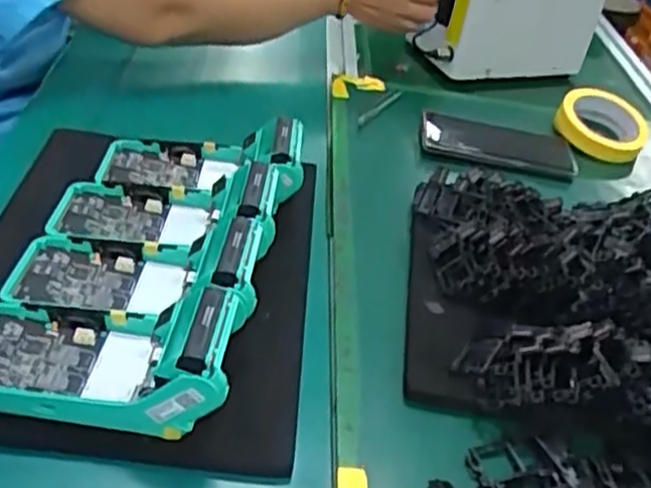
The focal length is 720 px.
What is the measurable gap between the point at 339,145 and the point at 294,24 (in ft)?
0.63

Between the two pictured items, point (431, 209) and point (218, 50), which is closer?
point (431, 209)

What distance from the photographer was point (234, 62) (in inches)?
32.83

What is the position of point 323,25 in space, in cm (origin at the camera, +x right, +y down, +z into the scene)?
(-0.2, -26.6, 88.3)

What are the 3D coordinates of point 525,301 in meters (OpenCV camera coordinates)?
(0.146, 0.042, 0.522)

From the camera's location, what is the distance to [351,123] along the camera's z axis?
0.76 metres

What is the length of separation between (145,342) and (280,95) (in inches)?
17.64

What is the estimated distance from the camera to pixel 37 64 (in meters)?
0.78

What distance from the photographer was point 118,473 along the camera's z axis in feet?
1.38

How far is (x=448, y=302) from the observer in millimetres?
545

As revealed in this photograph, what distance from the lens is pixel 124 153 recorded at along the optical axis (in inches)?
24.71

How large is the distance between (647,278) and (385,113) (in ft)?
1.13

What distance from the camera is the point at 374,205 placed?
2.391 feet

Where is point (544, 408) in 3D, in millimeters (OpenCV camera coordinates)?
(140, 105, 456)

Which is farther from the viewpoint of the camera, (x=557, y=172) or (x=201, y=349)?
(x=557, y=172)

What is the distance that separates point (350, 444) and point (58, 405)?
0.17m

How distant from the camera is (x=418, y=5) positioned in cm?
89.0

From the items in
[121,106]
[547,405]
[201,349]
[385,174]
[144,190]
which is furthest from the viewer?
[121,106]

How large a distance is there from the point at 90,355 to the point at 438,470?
0.23 metres

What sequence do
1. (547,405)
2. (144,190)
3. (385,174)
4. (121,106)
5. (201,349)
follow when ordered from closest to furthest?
1. (201,349)
2. (547,405)
3. (144,190)
4. (385,174)
5. (121,106)

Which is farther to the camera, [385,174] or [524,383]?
[385,174]

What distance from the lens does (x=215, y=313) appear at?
16.70 inches

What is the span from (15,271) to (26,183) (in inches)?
4.33
